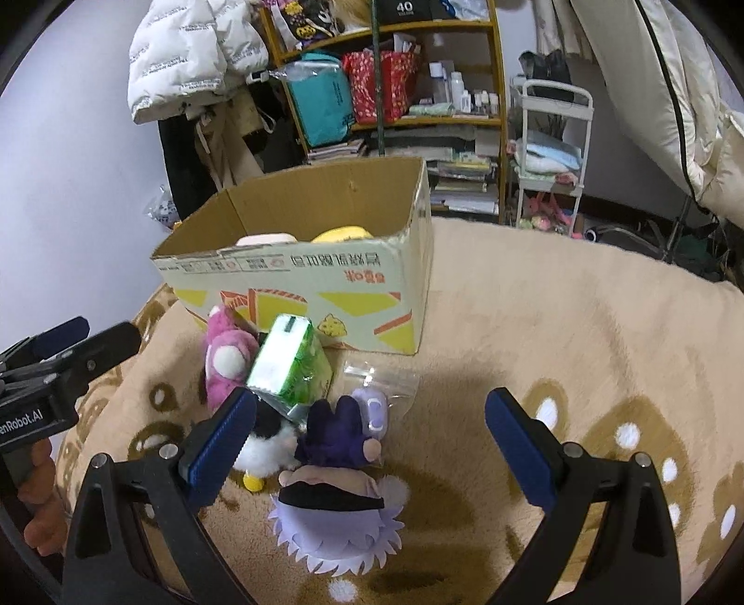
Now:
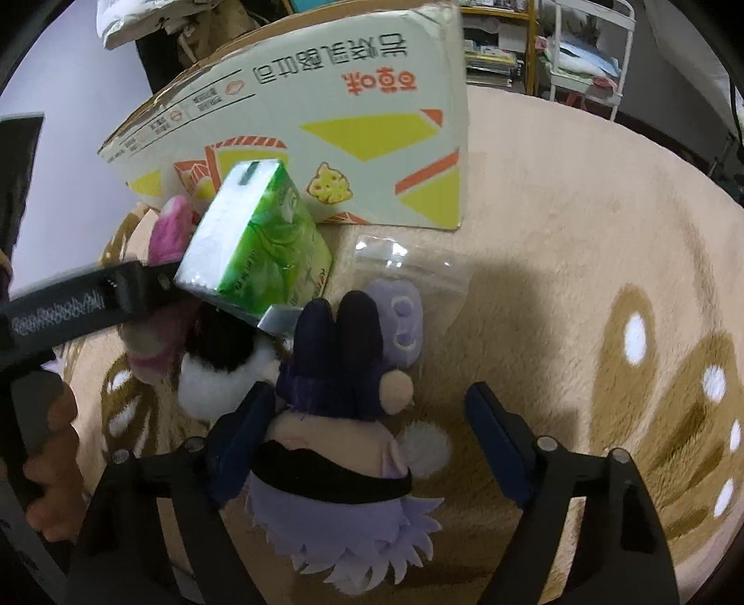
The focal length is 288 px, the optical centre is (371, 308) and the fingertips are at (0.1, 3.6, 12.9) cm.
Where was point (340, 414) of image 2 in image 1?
[339, 465]
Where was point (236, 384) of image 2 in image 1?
[269, 447]
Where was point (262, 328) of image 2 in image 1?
[288, 415]
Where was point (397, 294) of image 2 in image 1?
[371, 397]
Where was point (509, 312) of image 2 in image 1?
[447, 406]
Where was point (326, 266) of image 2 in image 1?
[329, 378]
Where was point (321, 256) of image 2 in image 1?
[327, 372]
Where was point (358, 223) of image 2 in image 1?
[350, 349]
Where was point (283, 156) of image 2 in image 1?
[305, 308]
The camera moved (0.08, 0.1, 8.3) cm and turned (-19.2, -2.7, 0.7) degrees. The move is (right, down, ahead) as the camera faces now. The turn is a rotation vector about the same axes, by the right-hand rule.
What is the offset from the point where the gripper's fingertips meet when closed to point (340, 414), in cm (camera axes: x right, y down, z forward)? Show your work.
Match in image 1: (339, 465)
Lens distortion: too large to triangulate
Estimated depth ≈ 9.3 cm
Right of the camera ≈ -1.1 cm
Down from the camera ≈ 3.6 cm
Offset = (right, down, depth) - fingertips = (-1.1, 3.6, 9.3) - (0.1, 3.6, 12.9) = (-1.2, 0.0, -3.6) cm
If I closed now, would that point be between the fingertips? maybe
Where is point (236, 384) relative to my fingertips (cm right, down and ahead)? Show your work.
Match in image 1: (269, 447)
Lens distortion: noticeable, but triangulation still works here
Without the rotation = (269, 447) rotated by (19.2, 2.7, -0.7) degrees = (294, 341)
Shift in x = 294 - 236 = 58 px
Pixels from centre = 294 - 371 = -77 px
Depth = (focal length · move right - pixels from centre · move ahead) / shift = (288 · 0.08 - (-77) · 8.3) / 58 = (23.04 - (-639.1)) / 58 = 662.14 / 58 = 11.4 cm
Right of the camera ≈ -5.9 cm
Down from the camera ≈ 3.3 cm
Offset = (right, down, depth) - fingertips = (-5.9, 3.3, 11.4) - (0.1, 3.6, 12.9) = (-6.0, -0.3, -1.5) cm
If I closed now, would that point be between the fingertips? no
